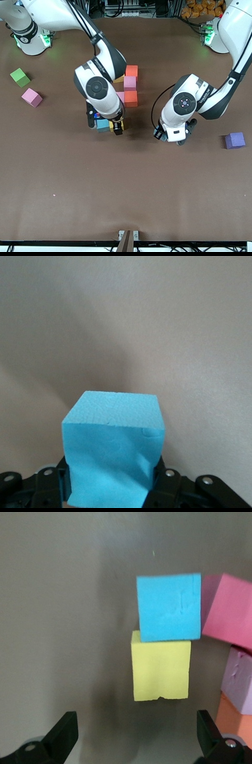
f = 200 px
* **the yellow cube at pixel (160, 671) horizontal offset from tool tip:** right: 0.8 inches
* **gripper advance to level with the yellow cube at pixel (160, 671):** 1.2 inches
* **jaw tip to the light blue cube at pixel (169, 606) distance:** 3.6 inches
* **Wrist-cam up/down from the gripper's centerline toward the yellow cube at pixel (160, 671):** up
